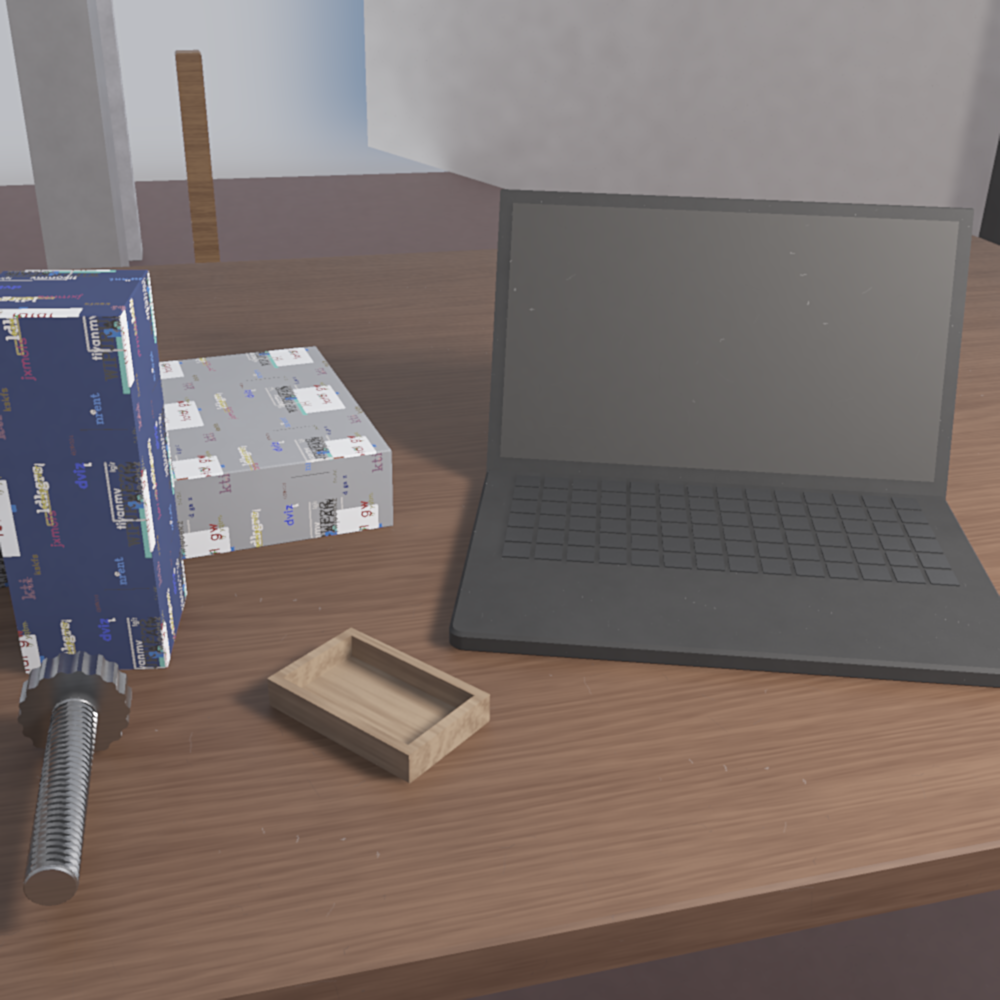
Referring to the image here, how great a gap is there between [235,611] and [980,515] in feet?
1.594

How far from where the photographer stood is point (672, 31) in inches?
153.50

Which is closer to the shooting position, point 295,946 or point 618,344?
point 295,946

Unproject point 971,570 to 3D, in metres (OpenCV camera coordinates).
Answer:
(0.277, 0.041, 0.680)

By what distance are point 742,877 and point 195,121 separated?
184.2 centimetres

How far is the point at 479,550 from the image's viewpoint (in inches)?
27.15

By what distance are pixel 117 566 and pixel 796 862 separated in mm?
343

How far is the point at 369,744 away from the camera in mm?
530

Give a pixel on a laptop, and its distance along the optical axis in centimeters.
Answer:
[727,440], 77.4 centimeters

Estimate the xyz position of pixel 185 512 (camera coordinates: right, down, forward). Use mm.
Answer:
(-185, 7, 684)

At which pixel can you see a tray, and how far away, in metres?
[379,703], 0.569 metres

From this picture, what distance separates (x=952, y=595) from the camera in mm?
655

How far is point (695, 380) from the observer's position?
772mm

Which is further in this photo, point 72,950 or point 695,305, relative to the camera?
point 695,305

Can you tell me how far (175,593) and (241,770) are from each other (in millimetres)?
135

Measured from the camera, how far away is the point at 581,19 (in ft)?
13.914

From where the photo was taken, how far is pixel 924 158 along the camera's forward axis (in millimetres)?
3258

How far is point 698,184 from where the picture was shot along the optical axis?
3.977 metres

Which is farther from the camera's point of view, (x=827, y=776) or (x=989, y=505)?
(x=989, y=505)
